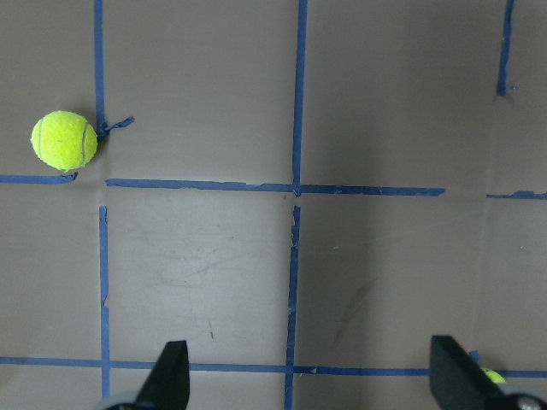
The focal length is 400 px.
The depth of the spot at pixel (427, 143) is 0.483 m.
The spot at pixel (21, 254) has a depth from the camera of 0.501 m.
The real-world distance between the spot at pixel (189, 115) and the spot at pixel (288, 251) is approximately 0.207 m.
